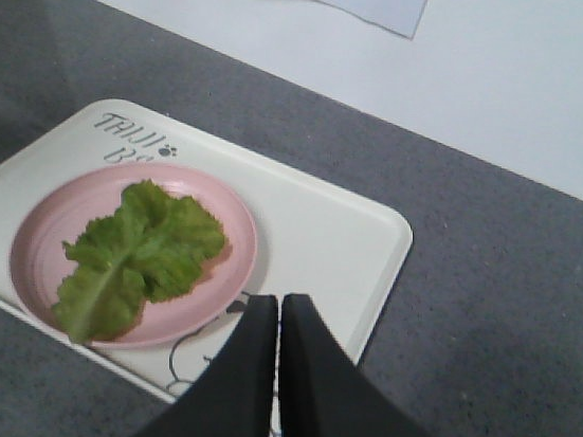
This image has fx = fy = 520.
Question: depth of point 288,20
Answer: approximately 64.1 cm

Question: Where along the depth axis is point 321,404, counting from the camera?
Answer: approximately 7.6 cm

Question: How far is point 568,6 from point 321,404?
Answer: approximately 52.9 cm

